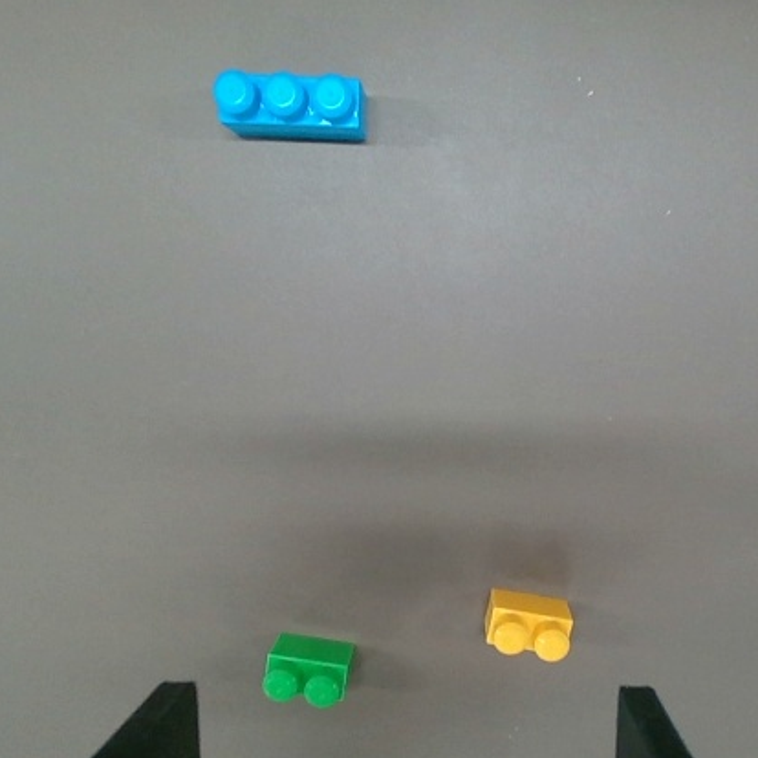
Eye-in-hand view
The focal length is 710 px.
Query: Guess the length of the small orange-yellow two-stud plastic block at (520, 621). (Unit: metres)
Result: 0.066 meters
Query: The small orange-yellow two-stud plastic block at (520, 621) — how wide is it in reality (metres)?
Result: 0.044 meters
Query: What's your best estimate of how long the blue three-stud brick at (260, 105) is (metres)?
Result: 0.095 meters
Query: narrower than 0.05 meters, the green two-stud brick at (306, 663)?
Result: no
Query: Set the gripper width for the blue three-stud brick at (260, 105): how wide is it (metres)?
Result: 0.044 meters
